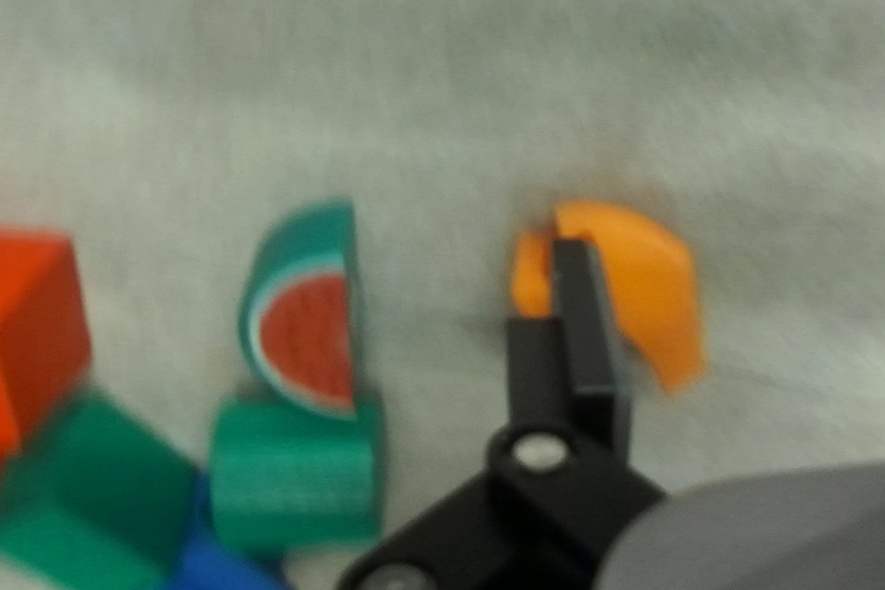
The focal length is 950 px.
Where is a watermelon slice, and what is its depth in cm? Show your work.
Location: (295, 310)
Endpoints: (295, 215), (300, 405)
Size in the image = √((300 − 295)² + (405 − 215)²) = 190 px
Actual size ≈ 4.8 cm
Depth = focal length × actual size / size in the image = 950 × 4.8 / 190 = 24.0 cm
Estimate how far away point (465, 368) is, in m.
0.265
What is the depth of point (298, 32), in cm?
19.8
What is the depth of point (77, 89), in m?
0.205
